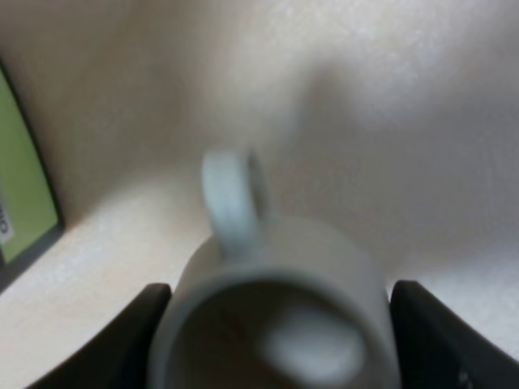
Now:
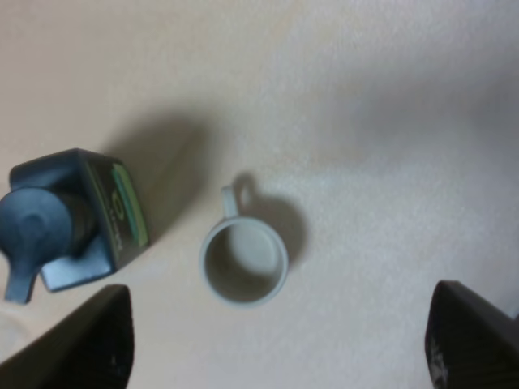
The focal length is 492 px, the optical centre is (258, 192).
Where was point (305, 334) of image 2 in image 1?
out of view
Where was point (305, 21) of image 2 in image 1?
out of view
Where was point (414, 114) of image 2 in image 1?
out of view
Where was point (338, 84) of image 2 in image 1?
out of view
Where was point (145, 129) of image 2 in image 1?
out of view
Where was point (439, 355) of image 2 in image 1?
on the gripper
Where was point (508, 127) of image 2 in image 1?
out of view
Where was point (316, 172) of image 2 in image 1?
[458, 99]
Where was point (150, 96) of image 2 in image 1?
out of view
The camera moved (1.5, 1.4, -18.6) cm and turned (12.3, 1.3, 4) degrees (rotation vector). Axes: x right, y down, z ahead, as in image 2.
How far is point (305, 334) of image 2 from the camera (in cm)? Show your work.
Same point in image 1: out of view, so can't triangulate
Depth by eye: about 33.9 cm
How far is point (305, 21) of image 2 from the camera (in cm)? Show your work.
Same point in image 1: out of view, so can't triangulate
Depth by eye: about 33.0 cm
